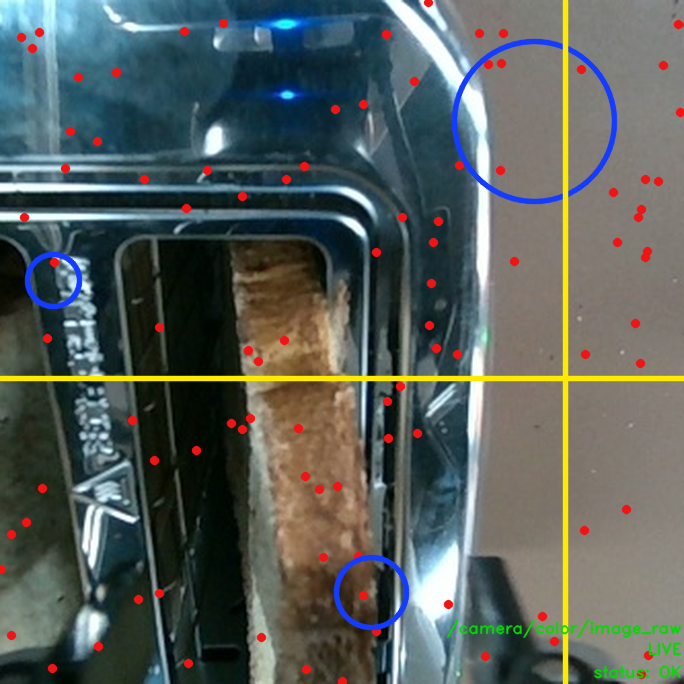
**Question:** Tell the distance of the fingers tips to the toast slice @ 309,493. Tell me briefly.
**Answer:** Right now, the toast slice @ 309,493 is 0.055m from the gripper tips.

